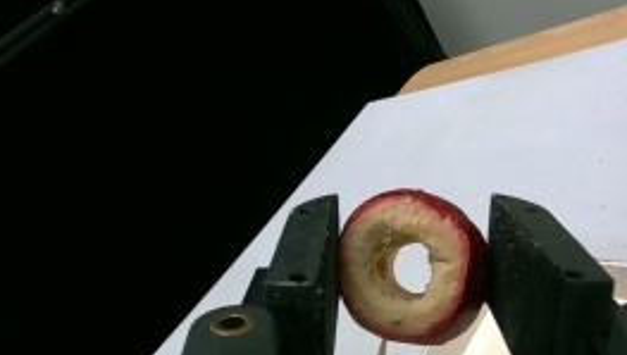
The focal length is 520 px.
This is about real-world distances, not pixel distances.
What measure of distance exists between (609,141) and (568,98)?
0.074 metres

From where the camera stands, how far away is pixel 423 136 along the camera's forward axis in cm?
48.6

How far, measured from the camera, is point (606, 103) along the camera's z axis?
0.331 metres

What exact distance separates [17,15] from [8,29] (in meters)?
0.030

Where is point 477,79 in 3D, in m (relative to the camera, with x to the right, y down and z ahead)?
(0.162, -0.096, 0.500)

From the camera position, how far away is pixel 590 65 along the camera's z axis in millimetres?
379

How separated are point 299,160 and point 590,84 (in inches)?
35.94

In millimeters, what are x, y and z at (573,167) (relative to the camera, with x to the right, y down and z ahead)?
(162, -6, 307)

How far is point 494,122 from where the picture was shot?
0.412 m

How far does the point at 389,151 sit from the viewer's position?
1.679 ft

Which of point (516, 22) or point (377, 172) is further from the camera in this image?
point (516, 22)

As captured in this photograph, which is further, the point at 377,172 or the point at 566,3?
the point at 566,3

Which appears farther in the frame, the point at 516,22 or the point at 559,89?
the point at 516,22

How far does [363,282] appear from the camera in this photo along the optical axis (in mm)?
84

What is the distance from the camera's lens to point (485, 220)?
1.076ft

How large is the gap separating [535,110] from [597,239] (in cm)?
15.8

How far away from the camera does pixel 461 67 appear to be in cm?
57.2

